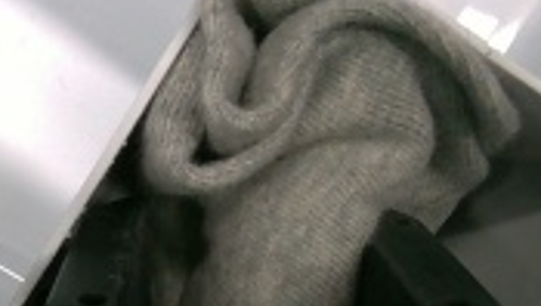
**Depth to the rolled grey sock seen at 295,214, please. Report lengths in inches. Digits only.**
3.3

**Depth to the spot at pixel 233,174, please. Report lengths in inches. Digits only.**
3.2

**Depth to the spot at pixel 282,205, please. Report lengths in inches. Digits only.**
3.3

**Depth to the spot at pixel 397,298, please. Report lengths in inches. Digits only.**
2.9

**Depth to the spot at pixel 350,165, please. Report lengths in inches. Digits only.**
3.3

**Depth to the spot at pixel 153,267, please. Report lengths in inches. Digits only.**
3.5

